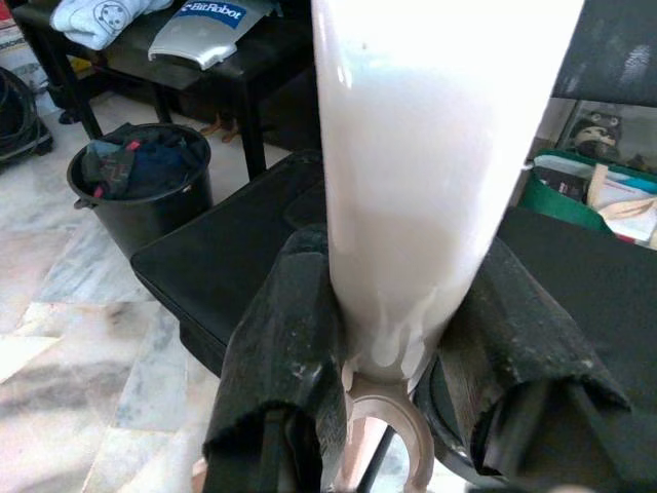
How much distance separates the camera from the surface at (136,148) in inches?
35.4 inches
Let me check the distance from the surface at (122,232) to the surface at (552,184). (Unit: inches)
37.0 inches
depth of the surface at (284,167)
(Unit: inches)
37.4 inches
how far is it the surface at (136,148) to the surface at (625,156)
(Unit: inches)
48.8 inches
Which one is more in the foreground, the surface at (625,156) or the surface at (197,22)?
The surface at (197,22)
